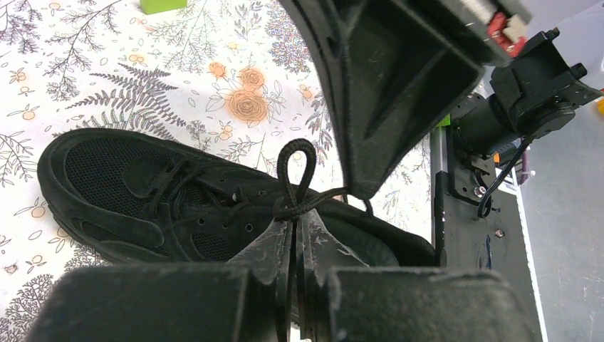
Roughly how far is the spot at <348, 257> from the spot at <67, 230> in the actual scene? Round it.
Roughly 22 cm.
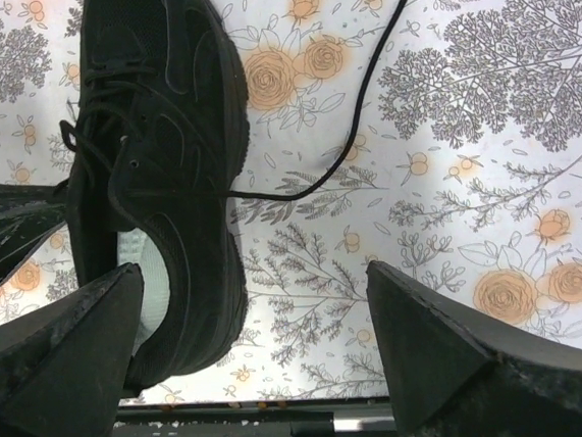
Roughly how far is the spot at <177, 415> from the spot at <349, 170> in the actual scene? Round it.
Roughly 23 cm.
